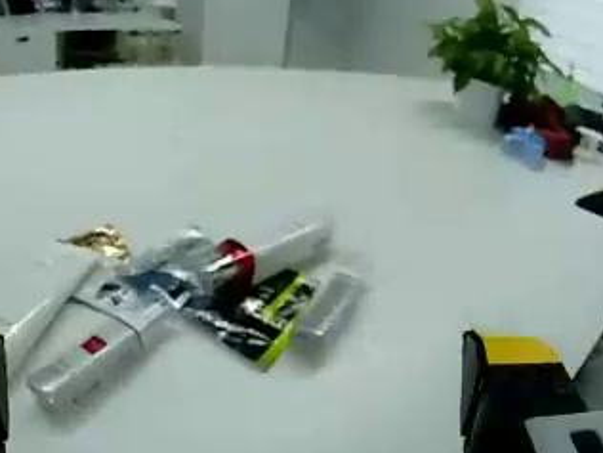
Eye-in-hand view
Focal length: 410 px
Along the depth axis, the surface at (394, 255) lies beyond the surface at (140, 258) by 4 inches.
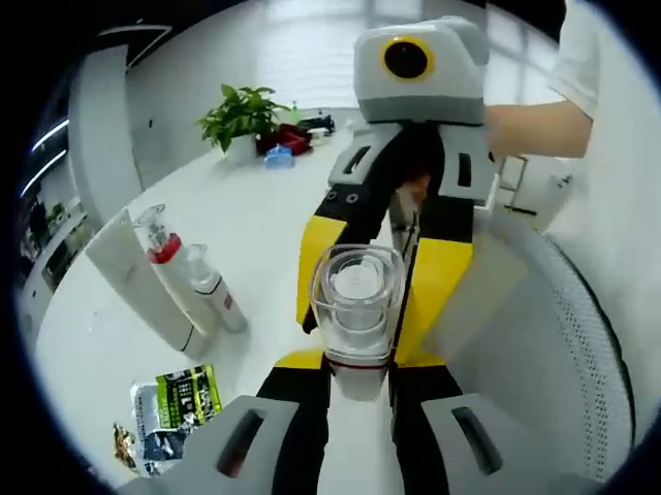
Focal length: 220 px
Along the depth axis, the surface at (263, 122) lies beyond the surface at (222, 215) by 11 inches.
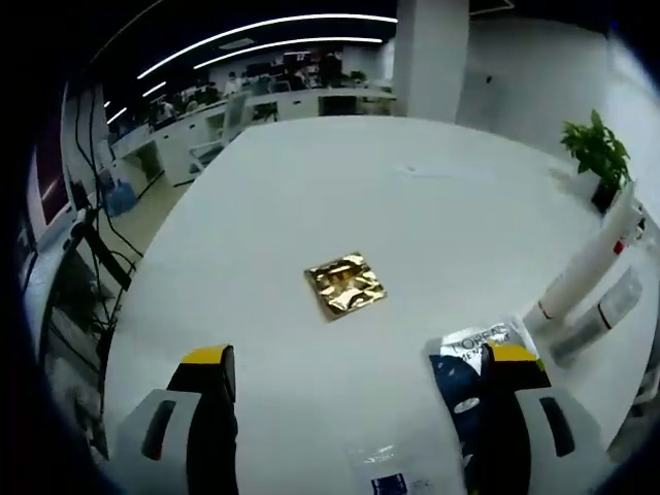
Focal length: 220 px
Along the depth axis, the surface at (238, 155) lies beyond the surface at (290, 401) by 14 inches.
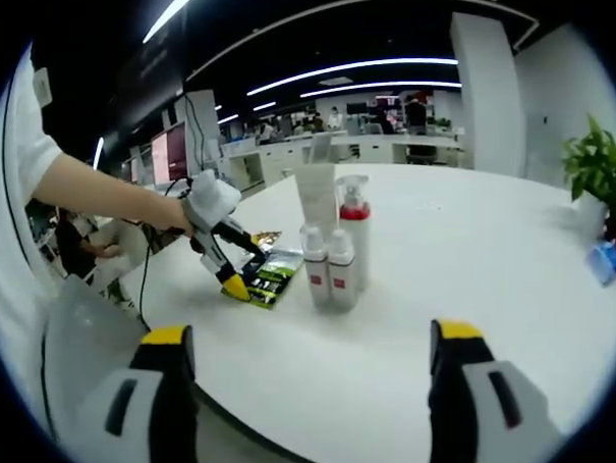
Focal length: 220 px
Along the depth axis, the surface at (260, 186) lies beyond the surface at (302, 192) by 145 inches.
